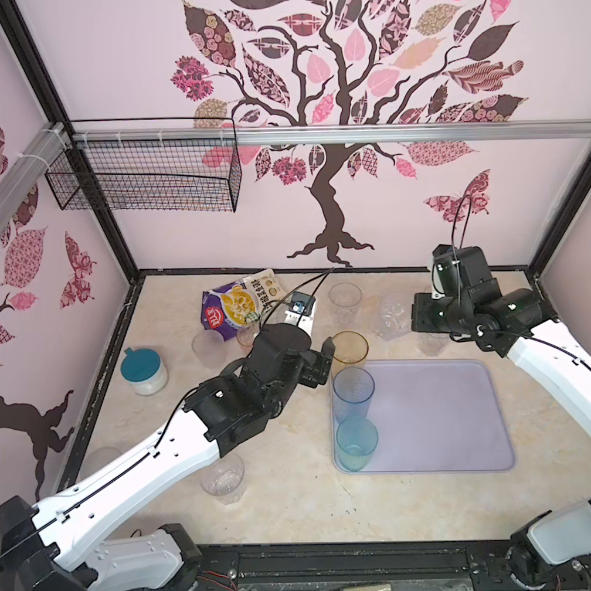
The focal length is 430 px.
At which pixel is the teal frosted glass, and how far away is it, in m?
(357, 438), 0.888 m
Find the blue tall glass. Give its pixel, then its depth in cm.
(353, 386), 90.1 cm
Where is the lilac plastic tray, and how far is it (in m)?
(441, 418), 0.925 m
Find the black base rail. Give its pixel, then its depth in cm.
(223, 571), 76.1 cm
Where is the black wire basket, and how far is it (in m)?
(195, 173), 0.812 m
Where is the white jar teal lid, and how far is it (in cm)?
(141, 367), 95.1 cm
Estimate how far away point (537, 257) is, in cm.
123.1
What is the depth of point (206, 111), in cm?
91.7
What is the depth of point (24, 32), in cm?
76.6
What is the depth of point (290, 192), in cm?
108.8
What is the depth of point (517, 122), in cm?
94.2
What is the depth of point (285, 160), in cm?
101.6
